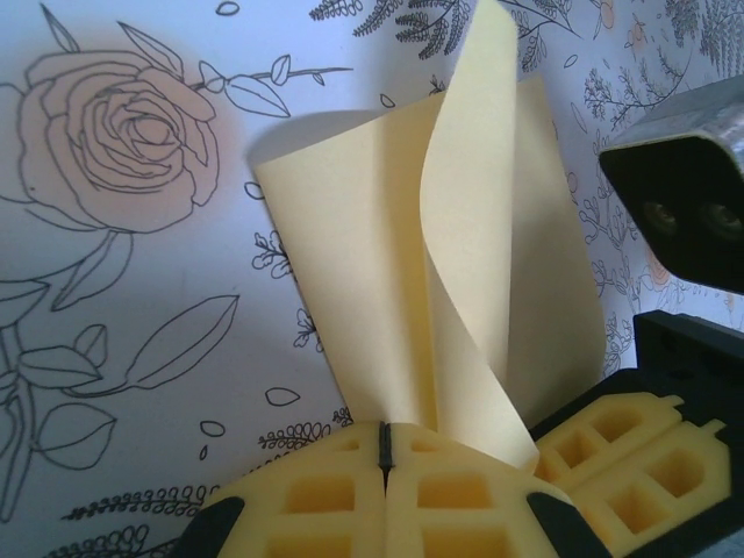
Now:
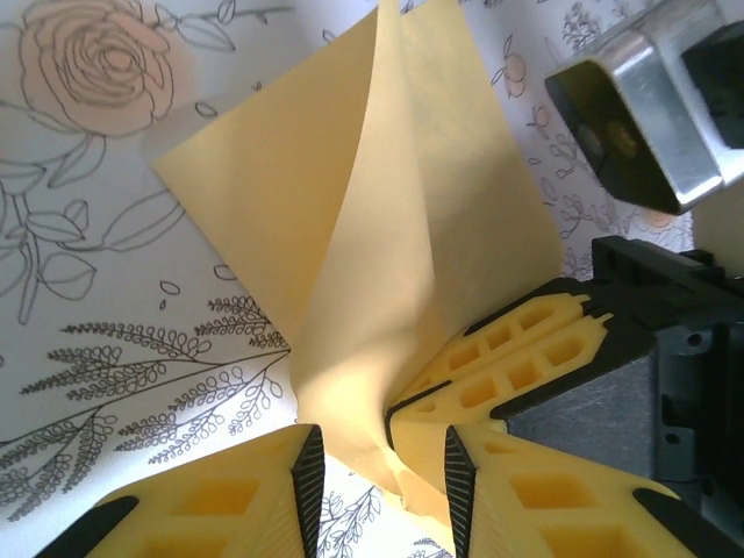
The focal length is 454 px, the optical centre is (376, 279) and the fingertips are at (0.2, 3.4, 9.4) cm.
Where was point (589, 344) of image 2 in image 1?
[712, 465]
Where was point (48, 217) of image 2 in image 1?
[50, 355]
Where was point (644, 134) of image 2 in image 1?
out of view
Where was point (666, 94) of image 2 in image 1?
out of view
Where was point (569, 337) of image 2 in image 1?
[672, 451]
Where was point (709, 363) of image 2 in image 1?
out of view
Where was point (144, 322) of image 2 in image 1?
[180, 482]
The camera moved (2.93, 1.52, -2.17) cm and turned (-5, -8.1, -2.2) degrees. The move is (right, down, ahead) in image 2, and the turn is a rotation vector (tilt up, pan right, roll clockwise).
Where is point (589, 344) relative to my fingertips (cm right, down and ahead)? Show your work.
In image 1: (712, 465)
Lens distortion: small
Without the rotation = (712, 465) rotated by (5, 8.1, 2.2) degrees = (801, 455)
Shift in x = 801 - 589 = 212 px
Pixels from centre = 801 - 376 = 425 px
Depth = (focal length · move right - pixels from centre · move ahead) / shift = (454 · 2.93 - 425 · (-2.17)) / 212 = (1330.22 - (-922.25)) / 212 = 2252.47 / 212 = 10.6 cm
Right of the camera = (x - centre x) · depth / focal length = (589 - 376) · 10.6 / 454 = 5.0 cm
Down from the camera = (y - centre y) · depth / focal length = (344 - 279) · 10.6 / 454 = 1.5 cm
From the fingertips = (right, down, depth) - fingertips = (5.0, 1.5, 10.6) - (0.2, 3.4, 9.4) = (4.8, -1.9, 1.2) cm
Between the fingers? no
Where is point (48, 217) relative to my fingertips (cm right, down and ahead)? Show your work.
In image 1: (50, 355)
Lens distortion: small
Without the rotation = (50, 355) rotated by (5, 8.1, 2.2) degrees = (140, 300)
Shift in x = 140 - 48 = 92 px
Pixels from centre = 140 - 376 = -236 px
Depth = (focal length · move right - pixels from centre · move ahead) / shift = (454 · 2.93 - (-236) · (-2.17)) / 92 = (1330.22 - 512.12) / 92 = 818.1 / 92 = 8.9 cm
Right of the camera = (x - centre x) · depth / focal length = (48 - 376) · 8.9 / 454 = -6.4 cm
Down from the camera = (y - centre y) · depth / focal length = (217 - 279) · 8.9 / 454 = -1.2 cm
From the fingertips = (right, down, depth) - fingertips = (-6.4, -1.2, 8.9) - (0.2, 3.4, 9.4) = (-6.6, -4.6, -0.5) cm
Between the fingers? no
